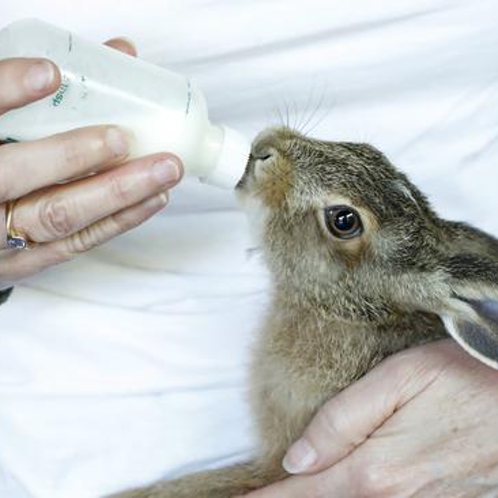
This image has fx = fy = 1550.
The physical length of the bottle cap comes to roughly 2.4 centimeters.
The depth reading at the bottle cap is 64.0 centimeters.
